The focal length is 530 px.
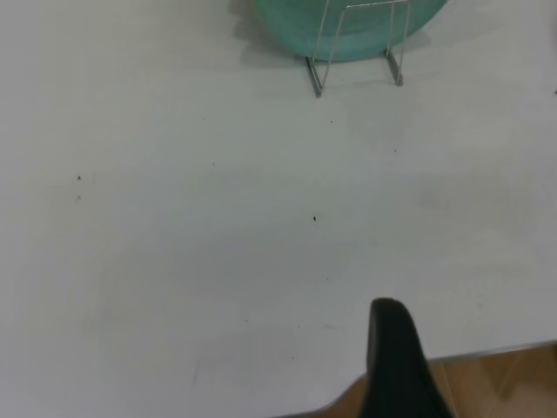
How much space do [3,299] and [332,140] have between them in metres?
0.330

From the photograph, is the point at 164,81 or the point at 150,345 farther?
the point at 164,81

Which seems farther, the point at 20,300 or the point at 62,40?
the point at 62,40

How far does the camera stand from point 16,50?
0.580m

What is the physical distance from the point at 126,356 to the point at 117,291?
58mm

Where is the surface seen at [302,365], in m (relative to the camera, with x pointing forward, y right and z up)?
(0.435, 0.015, -0.122)

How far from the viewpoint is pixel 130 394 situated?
42.4 cm

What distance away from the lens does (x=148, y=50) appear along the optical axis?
1.895ft

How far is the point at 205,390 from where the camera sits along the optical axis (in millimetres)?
427

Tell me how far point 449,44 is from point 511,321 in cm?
30.7

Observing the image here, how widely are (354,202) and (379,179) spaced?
0.113 feet

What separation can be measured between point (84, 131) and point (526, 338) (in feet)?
1.461

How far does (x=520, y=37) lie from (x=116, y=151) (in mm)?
446

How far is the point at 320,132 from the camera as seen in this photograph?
1.746 ft

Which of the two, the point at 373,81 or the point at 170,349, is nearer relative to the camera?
the point at 170,349

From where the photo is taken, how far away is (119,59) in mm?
573

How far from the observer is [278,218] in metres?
0.494

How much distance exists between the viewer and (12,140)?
529 mm

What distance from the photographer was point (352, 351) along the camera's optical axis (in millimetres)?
437

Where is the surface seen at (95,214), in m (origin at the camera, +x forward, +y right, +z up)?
(0.495, -0.175, 0.001)

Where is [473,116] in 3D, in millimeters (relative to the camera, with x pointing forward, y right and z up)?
(542, 191, 100)
